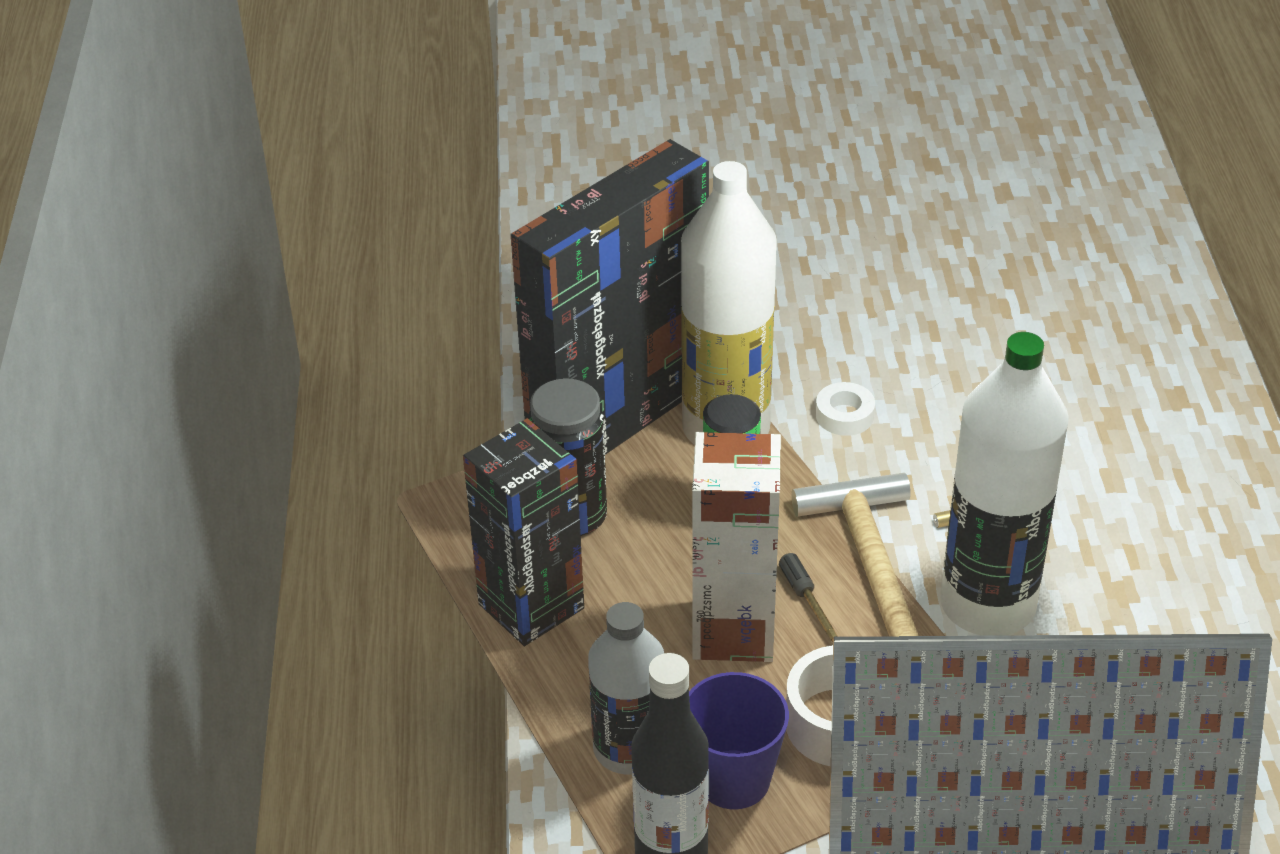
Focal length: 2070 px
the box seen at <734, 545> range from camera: 1.75 m.
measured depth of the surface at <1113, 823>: 1.66 m.
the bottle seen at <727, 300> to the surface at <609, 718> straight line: 0.42 m.
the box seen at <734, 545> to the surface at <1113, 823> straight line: 0.38 m.
